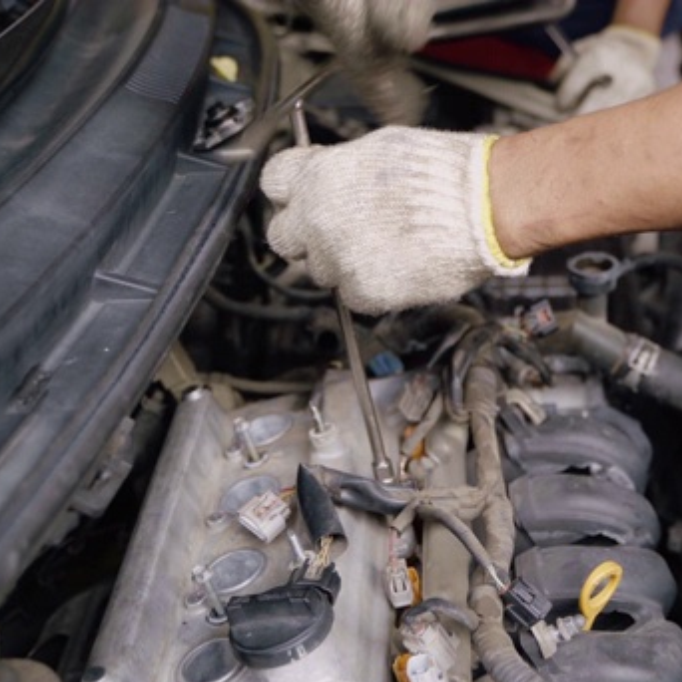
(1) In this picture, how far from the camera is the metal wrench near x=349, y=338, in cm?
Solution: 82.2
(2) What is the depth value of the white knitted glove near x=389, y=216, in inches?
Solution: 30.8
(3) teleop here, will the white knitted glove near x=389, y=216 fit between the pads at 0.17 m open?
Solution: yep
